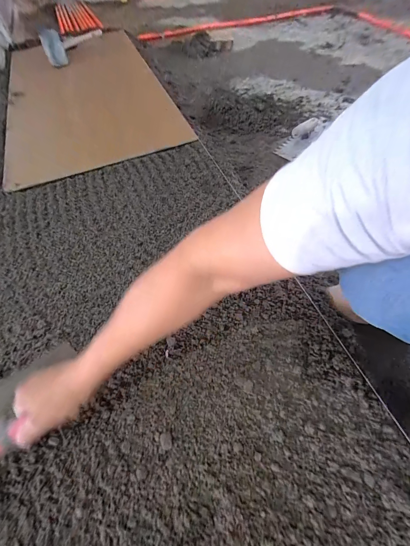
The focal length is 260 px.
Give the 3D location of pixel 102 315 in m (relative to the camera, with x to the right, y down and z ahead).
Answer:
(-0.204, 0.084, 0.521)

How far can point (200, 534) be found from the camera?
0.346 m

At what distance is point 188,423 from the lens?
0.417m

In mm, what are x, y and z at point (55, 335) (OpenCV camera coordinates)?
(-284, 119, 499)

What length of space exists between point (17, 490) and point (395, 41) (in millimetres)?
2177

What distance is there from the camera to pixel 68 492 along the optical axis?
0.373 m

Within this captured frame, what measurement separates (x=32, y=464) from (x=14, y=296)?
1.067 ft

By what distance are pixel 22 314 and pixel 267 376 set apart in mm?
493

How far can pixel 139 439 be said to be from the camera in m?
0.405

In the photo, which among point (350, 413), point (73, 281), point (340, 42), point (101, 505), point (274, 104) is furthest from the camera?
point (340, 42)

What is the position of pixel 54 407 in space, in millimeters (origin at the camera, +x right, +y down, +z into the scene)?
(-187, 167, 324)

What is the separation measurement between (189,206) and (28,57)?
114.2 cm

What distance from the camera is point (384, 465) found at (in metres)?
0.371

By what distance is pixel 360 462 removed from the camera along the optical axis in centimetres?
37.7

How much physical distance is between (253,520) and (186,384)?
19.6 centimetres

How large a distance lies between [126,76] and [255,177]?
35.65 inches

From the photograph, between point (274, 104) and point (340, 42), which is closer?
point (274, 104)

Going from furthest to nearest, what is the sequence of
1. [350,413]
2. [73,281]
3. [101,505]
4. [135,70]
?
[135,70] > [73,281] > [350,413] > [101,505]

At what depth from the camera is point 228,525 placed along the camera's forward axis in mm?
349

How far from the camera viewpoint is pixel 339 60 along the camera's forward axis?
4.204 feet

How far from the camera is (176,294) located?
0.292 metres

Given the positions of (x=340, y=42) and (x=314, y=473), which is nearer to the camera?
(x=314, y=473)

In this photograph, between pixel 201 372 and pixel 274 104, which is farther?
pixel 274 104
